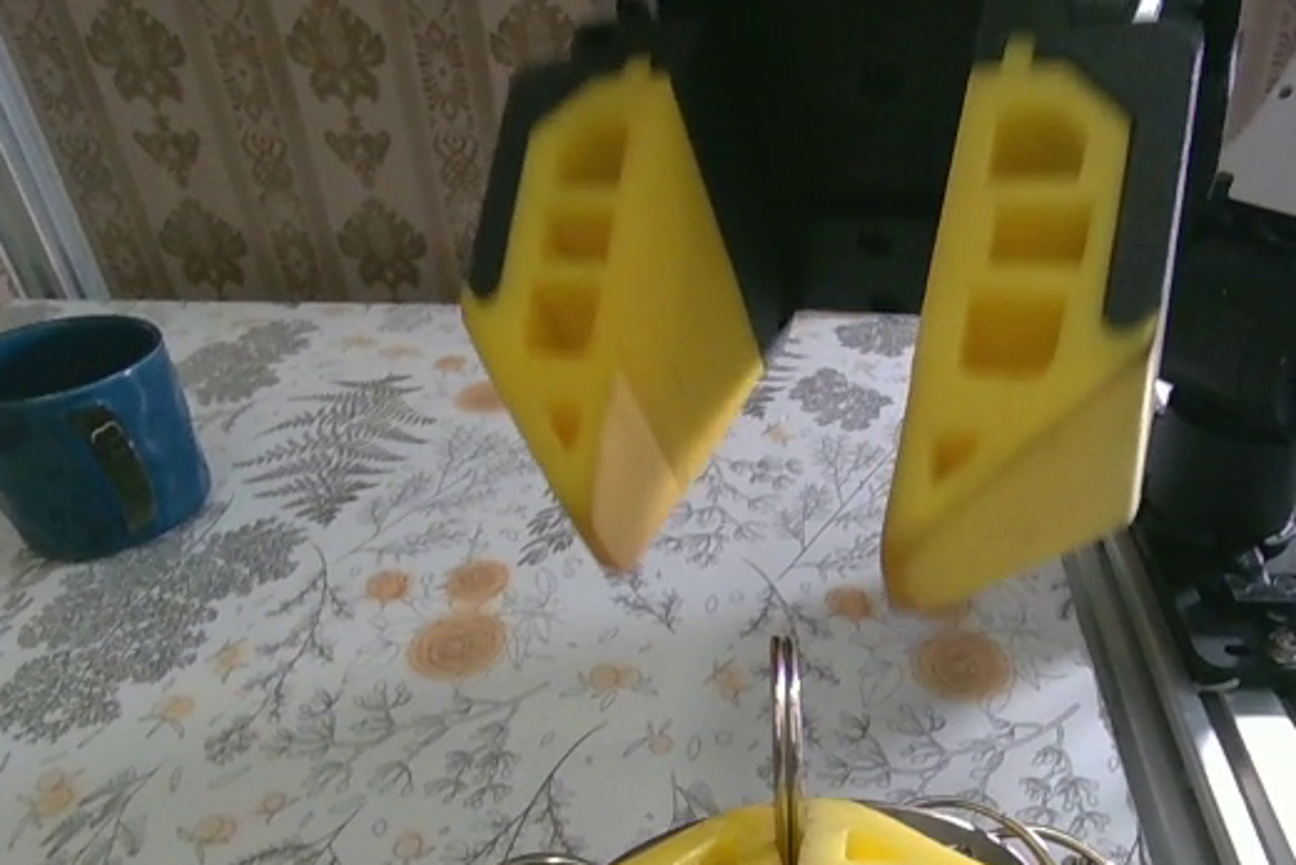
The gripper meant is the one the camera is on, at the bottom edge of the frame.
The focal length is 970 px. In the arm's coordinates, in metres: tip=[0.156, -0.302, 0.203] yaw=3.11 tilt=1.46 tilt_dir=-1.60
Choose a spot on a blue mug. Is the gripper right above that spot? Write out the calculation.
Blue mug: at (88, 459)
Spot straight below the gripper: below the picture
Gap right in the picture ~ -0.301 m
Gap up in the picture ~ 0.294 m
Picture right, in the arm's axes = (cos(yaw), sin(yaw)) = (cos(3.11), sin(3.11)) = (-1.000, 0.032)
Picture up, in the arm's axes = (-sin(yaw), cos(yaw)) = (-0.032, -1.000)
Move = gap right * picture right + gap up * picture up = -0.301 * (-1.000, 0.032) + 0.294 * (-0.032, -1.000) = (0.292, -0.304) m
Goal = tip + move = (0.156, -0.302) + (0.292, -0.304) = (0.448, -0.606) m
Length of the move = sqrt(0.292**2 + (-0.304)**2) = 0.422 m
Lined up (within 0.02 m)? 0.422 >= 0.02, so no
